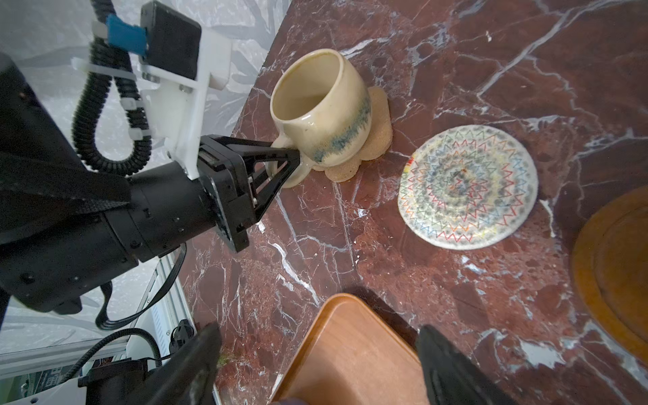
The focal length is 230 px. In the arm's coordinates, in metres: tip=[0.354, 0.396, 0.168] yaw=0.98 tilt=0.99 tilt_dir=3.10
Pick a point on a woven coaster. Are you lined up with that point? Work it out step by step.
Woven coaster: at (468, 187)
Going straight down, the gripper lands at: (418, 306)
Gap right in the image ≈ 0.058 m
Gap up in the image ≈ 0.093 m
Image right, in the arm's axes = (cos(yaw), sin(yaw)) = (cos(0.98), sin(0.98)) = (0.557, 0.830)
Image up, in the arm's axes = (-sin(yaw), cos(yaw)) = (-0.830, 0.557)
Move = gap right × image right + gap up × image up = 0.058 × (0.557, 0.830) + 0.093 × (-0.830, 0.557) = (-0.045, 0.100) m
Target = tip + move = (0.354, 0.396) + (-0.045, 0.100) = (0.309, 0.496) m
Distance to move = √((-0.045)² + 0.100²) = 0.110 m
Lined up (within 0.02 m)? 0.110 ≥ 0.02, so no
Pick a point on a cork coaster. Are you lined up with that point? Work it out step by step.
Cork coaster: at (380, 129)
Going straight down, the gripper lands at: (418, 306)
Gap right in the image ≈ -0.012 m
Gap up in the image ≈ 0.178 m
Image right, in the arm's axes = (cos(yaw), sin(yaw)) = (cos(0.98), sin(0.98)) = (0.557, 0.830)
Image up, in the arm's axes = (-sin(yaw), cos(yaw)) = (-0.830, 0.557)
Move = gap right × image right + gap up × image up = -0.012 × (0.557, 0.830) + 0.178 × (-0.830, 0.557) = (-0.154, 0.089) m
Target = tip + move = (0.354, 0.396) + (-0.154, 0.089) = (0.200, 0.485) m
Distance to move = √((-0.154)² + 0.089²) = 0.178 m
Lined up (within 0.02 m)? 0.178 ≥ 0.02, so no
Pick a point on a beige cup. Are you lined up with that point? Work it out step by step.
Beige cup: at (326, 112)
Going straight down, the gripper lands at: (418, 306)
Gap right in the image ≈ -0.029 m
Gap up in the image ≈ 0.154 m
Image right, in the arm's axes = (cos(yaw), sin(yaw)) = (cos(0.98), sin(0.98)) = (0.557, 0.830)
Image up, in the arm's axes = (-sin(yaw), cos(yaw)) = (-0.830, 0.557)
Move = gap right × image right + gap up × image up = -0.029 × (0.557, 0.830) + 0.154 × (-0.830, 0.557) = (-0.144, 0.062) m
Target = tip + move = (0.354, 0.396) + (-0.144, 0.062) = (0.210, 0.458) m
Distance to move = √((-0.144)² + 0.062²) = 0.157 m
Lined up (within 0.02 m)? 0.157 ≥ 0.02, so no
